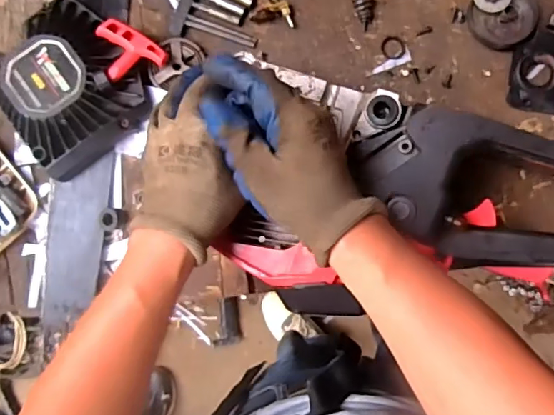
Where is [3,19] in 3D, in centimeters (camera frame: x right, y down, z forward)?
(-32.2, -22.2, 61.3)

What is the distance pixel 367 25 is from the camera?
57.6 cm

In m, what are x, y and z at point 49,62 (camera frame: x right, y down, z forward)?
(-0.235, -0.151, 0.539)

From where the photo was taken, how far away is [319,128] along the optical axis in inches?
13.44

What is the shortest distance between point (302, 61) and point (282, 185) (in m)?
0.281

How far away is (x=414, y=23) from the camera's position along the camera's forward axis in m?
0.577

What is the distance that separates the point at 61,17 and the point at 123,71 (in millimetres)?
95

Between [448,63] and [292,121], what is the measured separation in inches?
12.36

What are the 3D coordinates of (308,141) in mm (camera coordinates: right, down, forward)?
(20, -42, 335)

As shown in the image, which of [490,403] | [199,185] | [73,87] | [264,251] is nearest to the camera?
[490,403]

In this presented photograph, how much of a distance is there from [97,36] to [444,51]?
379mm

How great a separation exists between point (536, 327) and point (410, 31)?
107.1cm

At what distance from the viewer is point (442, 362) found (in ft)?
1.084

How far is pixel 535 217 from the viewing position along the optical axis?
1.839 ft

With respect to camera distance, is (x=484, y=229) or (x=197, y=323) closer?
(x=484, y=229)

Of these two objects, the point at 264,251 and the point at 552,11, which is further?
the point at 552,11

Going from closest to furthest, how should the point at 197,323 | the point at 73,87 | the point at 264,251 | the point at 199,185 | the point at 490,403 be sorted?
the point at 490,403 → the point at 199,185 → the point at 264,251 → the point at 73,87 → the point at 197,323

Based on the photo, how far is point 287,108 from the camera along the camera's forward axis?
13.33 inches

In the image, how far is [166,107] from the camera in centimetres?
43.3

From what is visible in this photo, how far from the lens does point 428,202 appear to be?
0.418 metres

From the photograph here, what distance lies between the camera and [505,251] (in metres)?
0.453

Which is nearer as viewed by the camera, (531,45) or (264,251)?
(264,251)

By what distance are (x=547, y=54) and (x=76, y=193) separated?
0.535 m
